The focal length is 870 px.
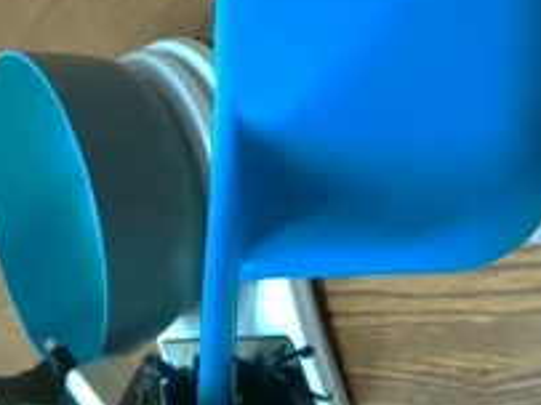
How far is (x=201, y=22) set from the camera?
45.6cm

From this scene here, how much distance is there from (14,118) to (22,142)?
0.67 inches

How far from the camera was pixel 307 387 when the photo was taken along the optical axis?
16.17 inches

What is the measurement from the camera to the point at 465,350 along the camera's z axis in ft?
1.142

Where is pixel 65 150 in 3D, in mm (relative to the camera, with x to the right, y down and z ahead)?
(-119, -31, 495)

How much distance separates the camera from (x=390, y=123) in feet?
0.304

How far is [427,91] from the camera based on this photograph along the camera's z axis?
9.3 cm

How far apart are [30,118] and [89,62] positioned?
91mm

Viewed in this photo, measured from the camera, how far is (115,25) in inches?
21.41

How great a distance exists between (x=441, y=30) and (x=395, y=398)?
316mm

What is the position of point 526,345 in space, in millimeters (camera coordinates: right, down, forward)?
(91, 50, 322)

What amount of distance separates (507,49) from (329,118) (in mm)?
21

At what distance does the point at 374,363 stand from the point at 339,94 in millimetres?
318

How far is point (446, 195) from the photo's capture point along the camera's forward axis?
0.317ft

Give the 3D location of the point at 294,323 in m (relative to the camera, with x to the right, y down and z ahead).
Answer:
(0.011, 0.054, 0.406)

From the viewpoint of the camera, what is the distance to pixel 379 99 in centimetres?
9.2

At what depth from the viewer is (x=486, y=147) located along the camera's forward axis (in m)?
0.095
